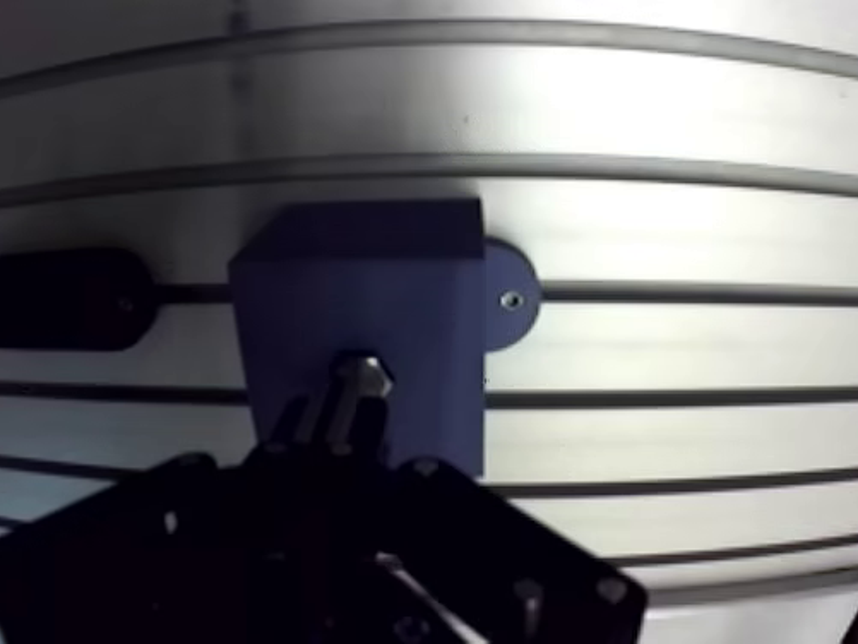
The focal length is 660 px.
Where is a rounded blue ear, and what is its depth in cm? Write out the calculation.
Position in the image: (511, 302)
Opposite edges: (512, 245), (512, 343)
Span in pixels = 343 − 245 = 98 px
True span ≈ 3.8 cm
Distance = focal length × true span ÷ span in pixels = 660 × 3.8 ÷ 98 = 25.6 cm
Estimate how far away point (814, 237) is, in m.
0.243
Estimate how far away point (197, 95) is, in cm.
22.3
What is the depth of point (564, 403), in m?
0.284
